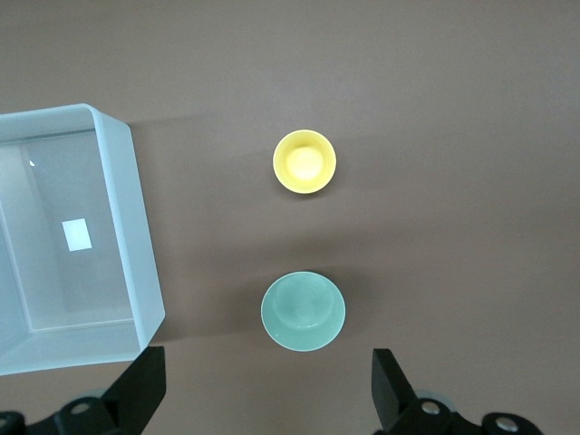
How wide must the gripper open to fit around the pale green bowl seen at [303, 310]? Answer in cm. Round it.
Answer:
13 cm
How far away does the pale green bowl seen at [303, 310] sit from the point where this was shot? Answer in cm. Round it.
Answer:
55 cm
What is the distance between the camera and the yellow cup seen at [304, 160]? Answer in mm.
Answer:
506 mm
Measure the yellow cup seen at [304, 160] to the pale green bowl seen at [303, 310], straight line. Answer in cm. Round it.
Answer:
23 cm
